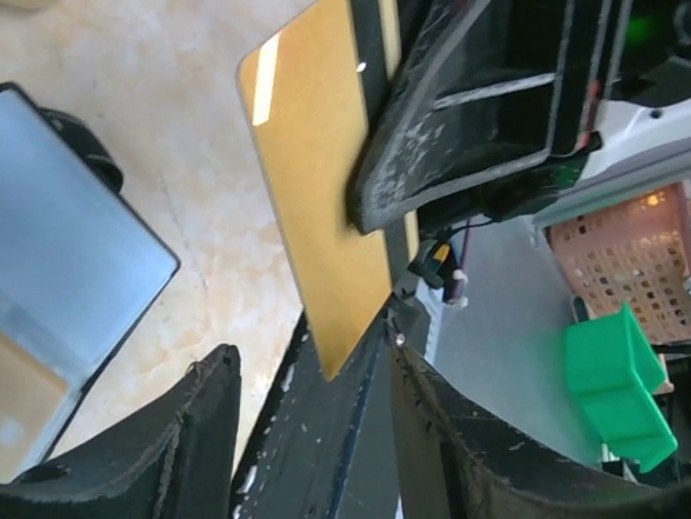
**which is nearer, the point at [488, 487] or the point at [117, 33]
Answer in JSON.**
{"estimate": "point at [488, 487]"}

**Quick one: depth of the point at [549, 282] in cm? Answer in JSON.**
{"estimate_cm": 80.7}

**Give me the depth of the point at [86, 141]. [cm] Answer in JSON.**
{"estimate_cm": 24.9}

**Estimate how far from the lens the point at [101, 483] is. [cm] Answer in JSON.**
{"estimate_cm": 6.5}

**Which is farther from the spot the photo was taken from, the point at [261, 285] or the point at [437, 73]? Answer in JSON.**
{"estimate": "point at [261, 285]"}

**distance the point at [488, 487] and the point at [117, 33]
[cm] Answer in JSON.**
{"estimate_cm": 31.0}

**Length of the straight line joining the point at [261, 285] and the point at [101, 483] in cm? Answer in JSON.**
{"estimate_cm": 27.4}

